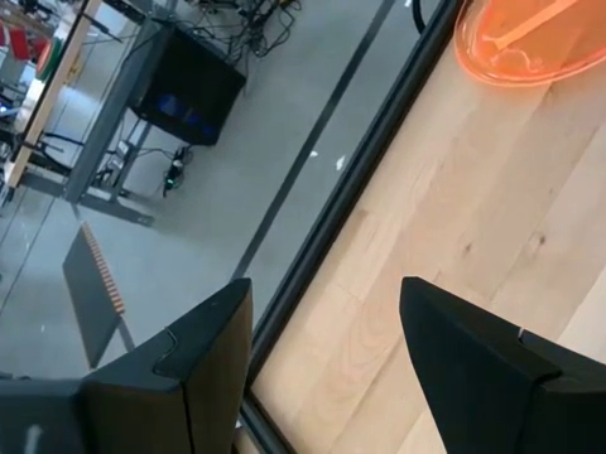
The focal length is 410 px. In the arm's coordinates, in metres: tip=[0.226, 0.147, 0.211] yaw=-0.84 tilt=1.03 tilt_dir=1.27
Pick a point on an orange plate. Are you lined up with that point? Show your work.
Orange plate: at (549, 37)
Spot straight below the gripper: (531, 382)
Offset right in the image ≈ 0.079 m
Offset up in the image ≈ 0.253 m
Image right, in the arm's axes = (cos(yaw), sin(yaw)) = (cos(-0.84), sin(-0.84)) = (0.667, -0.745)
Image up, in the arm's axes = (-sin(yaw), cos(yaw)) = (0.745, 0.667)
Move = offset right × image right + offset up × image up = 0.079 × (0.667, -0.745) + 0.253 × (0.745, 0.667) = (0.241, 0.110) m
Goal = tip + move = (0.226, 0.147) + (0.241, 0.110) = (0.467, 0.257) m
Length of the move = √(0.241² + 0.110²) = 0.265 m
Lined up (within 0.02 m)? 0.265 ≥ 0.02, so no
